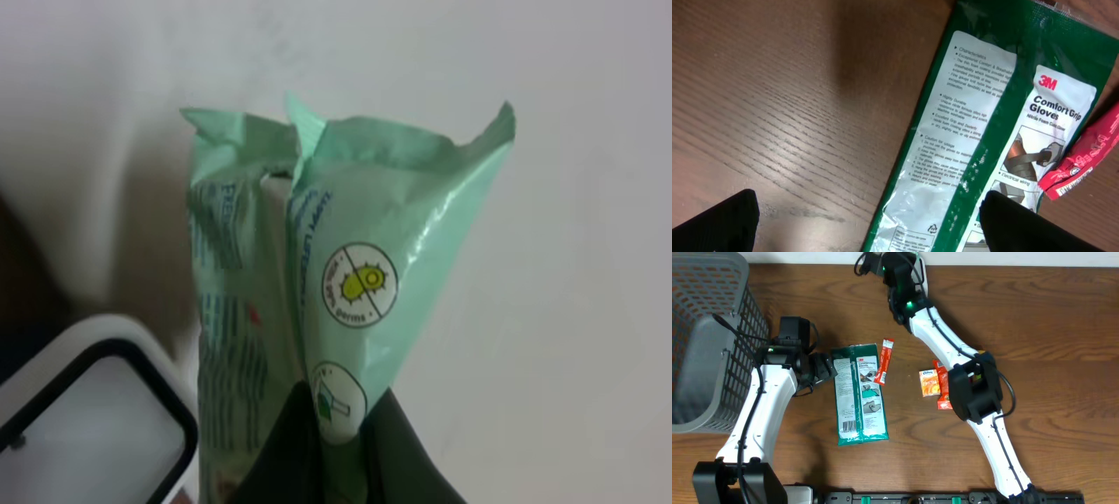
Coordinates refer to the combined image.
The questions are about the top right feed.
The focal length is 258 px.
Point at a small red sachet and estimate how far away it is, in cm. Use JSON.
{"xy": [1083, 153], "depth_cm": 20.3}
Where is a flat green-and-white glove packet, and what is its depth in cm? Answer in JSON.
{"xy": [968, 130], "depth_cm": 19.5}
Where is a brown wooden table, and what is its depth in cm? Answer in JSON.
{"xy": [756, 90], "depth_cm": 19.3}
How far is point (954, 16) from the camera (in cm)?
18.3
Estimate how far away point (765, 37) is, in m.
0.185
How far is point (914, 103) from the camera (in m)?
0.201
